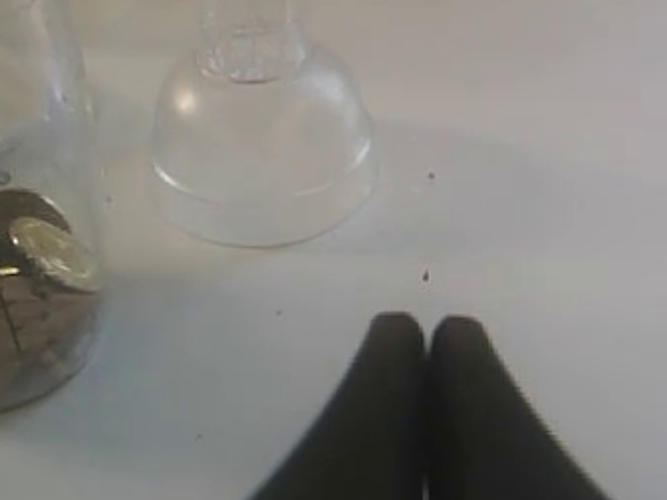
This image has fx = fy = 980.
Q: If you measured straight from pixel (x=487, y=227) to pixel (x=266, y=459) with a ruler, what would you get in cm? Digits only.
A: 13
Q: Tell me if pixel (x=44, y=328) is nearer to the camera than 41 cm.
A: Yes.
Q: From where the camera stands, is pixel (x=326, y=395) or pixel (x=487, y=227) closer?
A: pixel (x=326, y=395)
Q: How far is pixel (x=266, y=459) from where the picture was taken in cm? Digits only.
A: 30
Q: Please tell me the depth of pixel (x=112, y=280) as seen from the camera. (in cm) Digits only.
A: 36
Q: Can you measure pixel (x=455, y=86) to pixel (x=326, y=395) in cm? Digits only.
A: 19
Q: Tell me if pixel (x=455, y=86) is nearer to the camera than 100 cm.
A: Yes.
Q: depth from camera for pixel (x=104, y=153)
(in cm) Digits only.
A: 42
